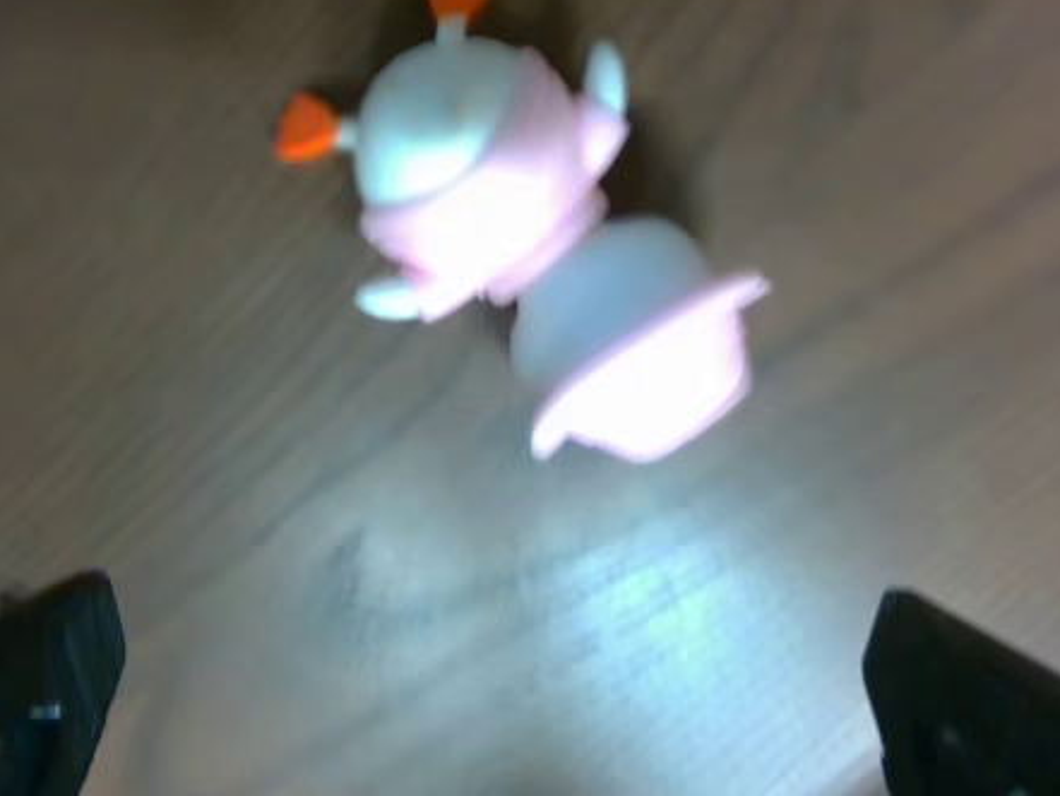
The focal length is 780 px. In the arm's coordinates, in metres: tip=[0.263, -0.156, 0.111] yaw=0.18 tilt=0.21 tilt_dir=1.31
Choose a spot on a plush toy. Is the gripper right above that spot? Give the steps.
Plush toy: pixel (481, 145)
Spot straight below the gripper: (450, 383)
Offset right in the image ≈ 0.005 m
Offset up in the image ≈ 0.061 m
Image right, in the arm's axes = (cos(yaw), sin(yaw)) = (cos(0.18), sin(0.18)) = (0.984, 0.179)
Image up, in the arm's axes = (-sin(yaw), cos(yaw)) = (-0.179, 0.984)
Move = offset right × image right + offset up × image up = 0.005 × (0.984, 0.179) + 0.061 × (-0.179, 0.984) = (-0.006, 0.061) m
Goal = tip + move = (0.263, -0.156) + (-0.006, 0.061) = (0.257, -0.095) m
Distance to move = √((-0.006)² + 0.061²) = 0.061 m
Lined up (within 0.02 m)? 0.061 ≥ 0.02, so no
